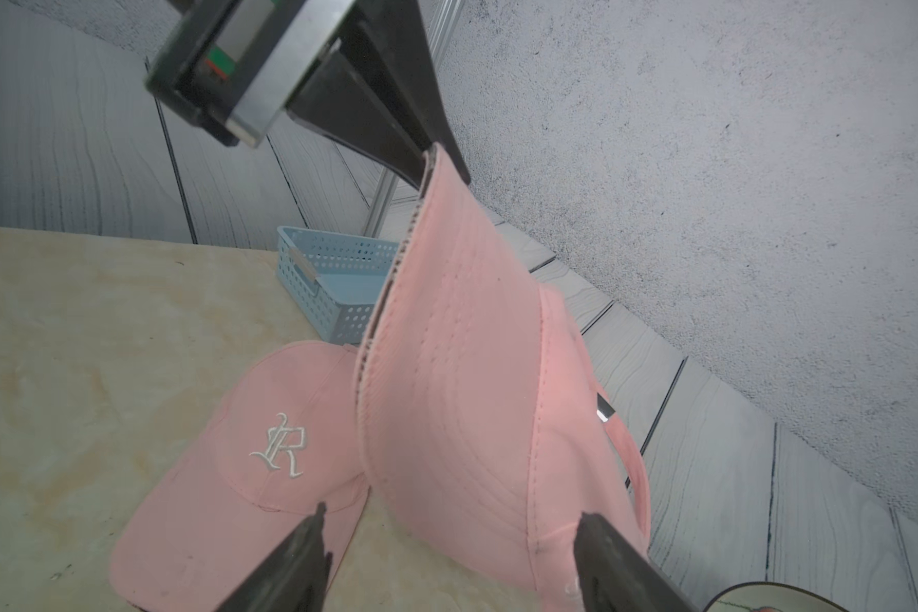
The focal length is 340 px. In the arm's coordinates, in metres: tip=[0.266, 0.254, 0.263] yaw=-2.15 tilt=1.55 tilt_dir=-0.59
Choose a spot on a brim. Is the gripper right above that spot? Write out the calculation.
Brim: pixel (196, 540)
Spot straight below the gripper: below the picture
Gap right in the picture ≈ -0.104 m
Gap up in the picture ≈ 0.100 m
Picture right, in the arm's axes = (cos(yaw), sin(yaw)) = (cos(-2.15), sin(-2.15)) = (-0.547, -0.837)
Picture up, in the arm's axes = (-sin(yaw), cos(yaw)) = (0.837, -0.547)
Move = gap right * picture right + gap up * picture up = -0.104 * (-0.547, -0.837) + 0.100 * (0.837, -0.547) = (0.141, 0.032) m
Target = tip + move = (0.266, 0.254) + (0.141, 0.032) = (0.407, 0.286) m
Length of the move = sqrt(0.141^2 + 0.032^2) = 0.145 m
Lined up (within 0.02 m)? 0.145 >= 0.02, so no
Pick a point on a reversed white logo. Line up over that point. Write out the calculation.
Reversed white logo: pixel (278, 433)
Spot straight below the gripper: below the picture
Gap right in the picture ≈ -0.081 m
Gap up in the picture ≈ 0.160 m
Picture right, in the arm's axes = (cos(yaw), sin(yaw)) = (cos(-2.15), sin(-2.15)) = (-0.547, -0.837)
Picture up, in the arm's axes = (-sin(yaw), cos(yaw)) = (0.837, -0.547)
Move = gap right * picture right + gap up * picture up = -0.081 * (-0.547, -0.837) + 0.160 * (0.837, -0.547) = (0.178, -0.020) m
Target = tip + move = (0.266, 0.254) + (0.178, -0.020) = (0.444, 0.234) m
Length of the move = sqrt(0.178^2 + (-0.020)^2) = 0.179 m
Lined up already (within 0.02 m)? 0.179 >= 0.02, so no
